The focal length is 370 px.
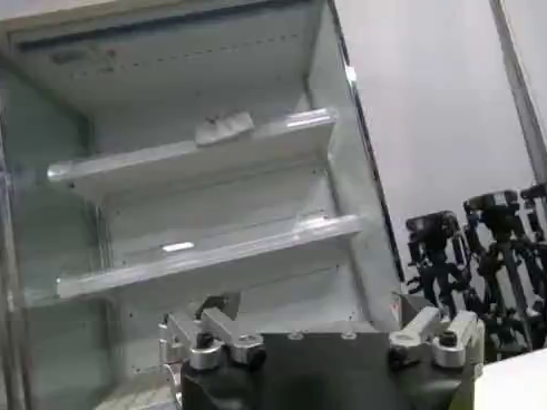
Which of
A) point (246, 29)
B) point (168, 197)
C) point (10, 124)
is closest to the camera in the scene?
point (10, 124)

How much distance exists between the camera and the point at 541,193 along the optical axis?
131.7 cm

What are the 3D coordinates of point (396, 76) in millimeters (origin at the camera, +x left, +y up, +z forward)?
(-594, 621, 1749)

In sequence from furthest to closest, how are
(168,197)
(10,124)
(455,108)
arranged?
(455,108)
(168,197)
(10,124)

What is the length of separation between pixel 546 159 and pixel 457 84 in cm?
56.7

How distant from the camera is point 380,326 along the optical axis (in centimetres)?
117.1

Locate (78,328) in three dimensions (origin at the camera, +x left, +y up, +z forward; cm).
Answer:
(59.2, -37.5, 114.2)

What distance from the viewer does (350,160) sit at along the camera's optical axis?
3.773 feet

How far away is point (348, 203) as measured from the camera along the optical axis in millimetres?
1293

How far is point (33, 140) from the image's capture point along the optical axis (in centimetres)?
112.0

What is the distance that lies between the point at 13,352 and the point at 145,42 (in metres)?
0.92

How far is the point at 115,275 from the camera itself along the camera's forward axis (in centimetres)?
103.3

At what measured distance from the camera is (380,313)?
114.7 centimetres

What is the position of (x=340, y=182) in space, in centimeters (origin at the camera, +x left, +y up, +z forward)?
(-24.7, 8.3, 134.0)

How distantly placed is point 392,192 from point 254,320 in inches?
33.02

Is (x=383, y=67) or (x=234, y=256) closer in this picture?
(x=234, y=256)

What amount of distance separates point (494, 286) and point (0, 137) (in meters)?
1.50

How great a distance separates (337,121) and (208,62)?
524 mm

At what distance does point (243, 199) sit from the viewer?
146.2 centimetres

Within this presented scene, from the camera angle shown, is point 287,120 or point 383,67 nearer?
point 287,120

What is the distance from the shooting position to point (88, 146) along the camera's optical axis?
1477mm

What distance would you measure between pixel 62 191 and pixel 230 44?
2.403 feet

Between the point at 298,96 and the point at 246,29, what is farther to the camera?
the point at 298,96
